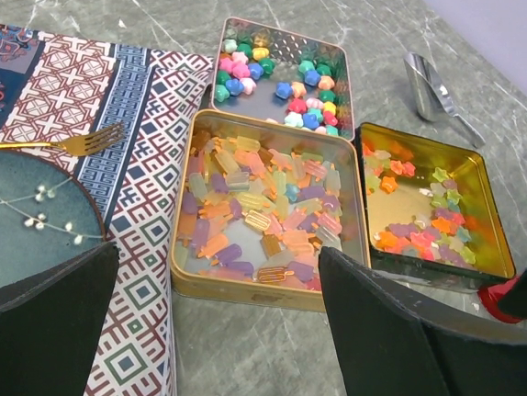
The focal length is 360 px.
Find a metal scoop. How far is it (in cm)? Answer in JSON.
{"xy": [433, 100], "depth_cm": 52.7}
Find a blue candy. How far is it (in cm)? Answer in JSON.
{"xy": [234, 84], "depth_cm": 44.8}
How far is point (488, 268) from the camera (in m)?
0.398
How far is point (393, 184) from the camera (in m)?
0.448
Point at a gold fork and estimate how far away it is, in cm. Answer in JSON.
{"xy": [81, 144], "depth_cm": 38.0}
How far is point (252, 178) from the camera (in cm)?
39.4
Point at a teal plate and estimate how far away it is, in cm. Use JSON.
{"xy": [17, 217], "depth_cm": 32.3}
